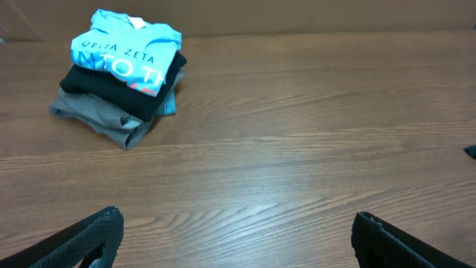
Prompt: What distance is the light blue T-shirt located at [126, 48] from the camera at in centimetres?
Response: approx. 47.9 cm

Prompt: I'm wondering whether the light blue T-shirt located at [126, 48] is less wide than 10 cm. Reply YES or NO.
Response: NO

